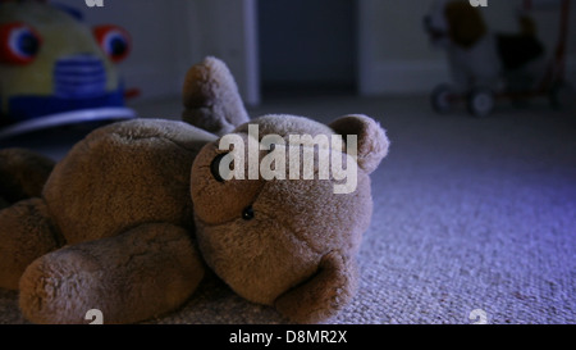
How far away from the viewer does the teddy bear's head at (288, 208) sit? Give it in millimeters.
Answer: 518
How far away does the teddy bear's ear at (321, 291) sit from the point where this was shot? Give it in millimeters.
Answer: 512
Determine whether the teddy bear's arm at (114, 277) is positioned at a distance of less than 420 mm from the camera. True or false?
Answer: False.
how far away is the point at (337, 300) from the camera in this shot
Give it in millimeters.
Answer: 513
